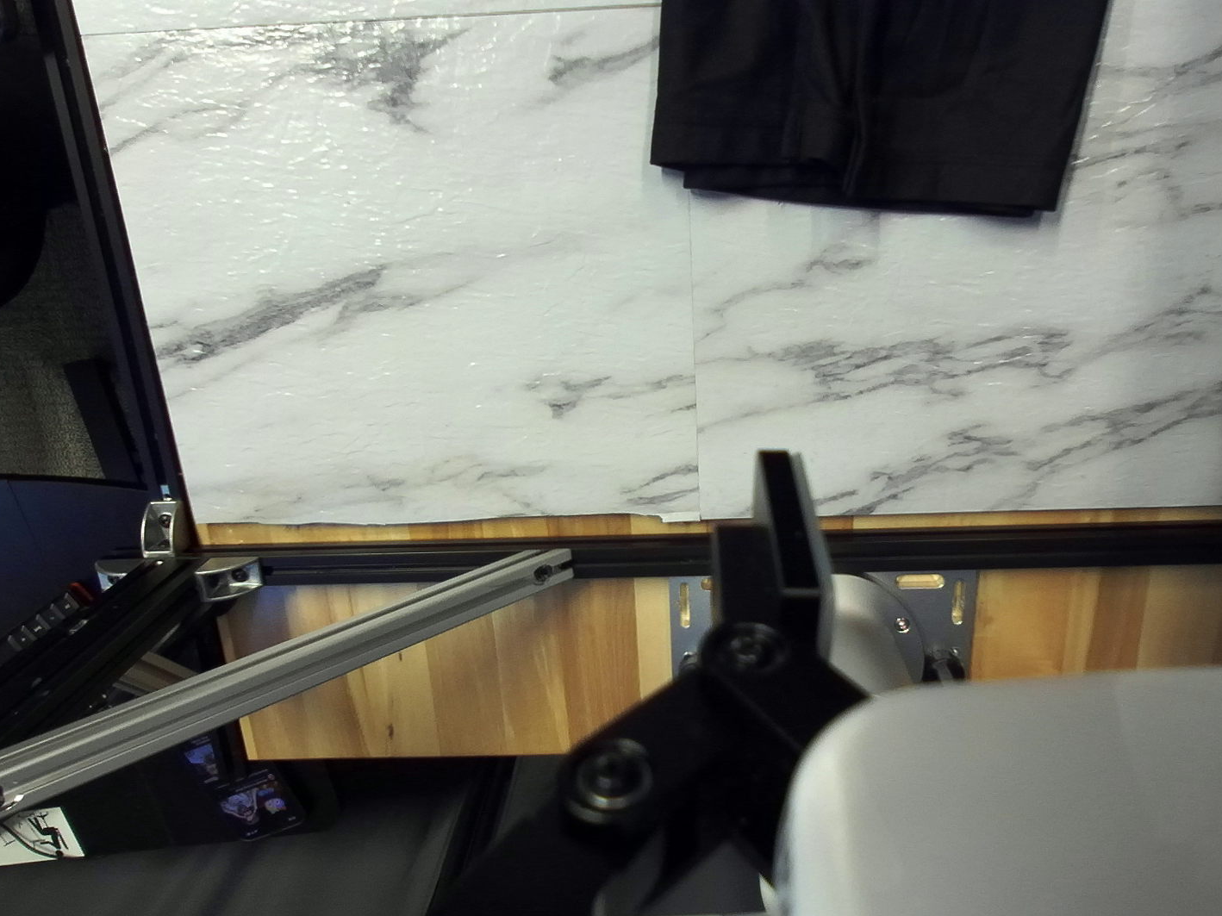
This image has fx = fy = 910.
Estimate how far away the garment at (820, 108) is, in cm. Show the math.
Actual size ≈ 20.8 cm
Opposite edges: (656, 108), (1081, 108)
Apparent size = 1081 - 656 = 425 px
Depth = focal length × actual size / apparent size = 910 × 20.8 / 425 = 44.5 cm
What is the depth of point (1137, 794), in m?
0.069
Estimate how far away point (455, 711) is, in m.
0.597
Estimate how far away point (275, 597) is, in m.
0.571
